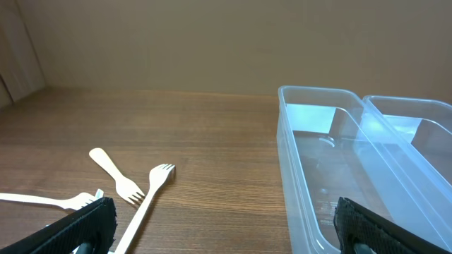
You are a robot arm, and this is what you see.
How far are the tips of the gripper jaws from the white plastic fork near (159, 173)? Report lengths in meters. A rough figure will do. approximately 0.26 m
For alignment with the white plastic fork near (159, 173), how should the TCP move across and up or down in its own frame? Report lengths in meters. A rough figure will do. left: 0.10 m / down: 0.13 m
